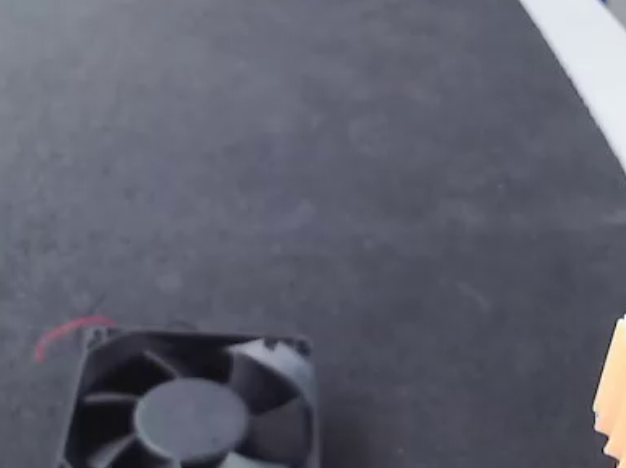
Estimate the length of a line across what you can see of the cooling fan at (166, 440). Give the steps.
Actual size ≈ 9.2 cm
Edge pixels: (64, 436), (318, 448)
Size in pixels = √((318 - 64)² + (448 - 436)²) = 254 px
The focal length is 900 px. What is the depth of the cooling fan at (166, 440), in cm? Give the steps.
Distance = focal length × actual size / size in pixels = 900 × 9.2 / 254 = 32.6 cm
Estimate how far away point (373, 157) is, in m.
0.575
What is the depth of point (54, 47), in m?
0.722
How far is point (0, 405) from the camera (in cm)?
36.1
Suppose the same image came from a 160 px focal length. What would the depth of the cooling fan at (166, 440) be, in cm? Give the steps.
Distance = focal length × actual size / size in pixels = 160 × 9.2 / 254 = 5.8 cm
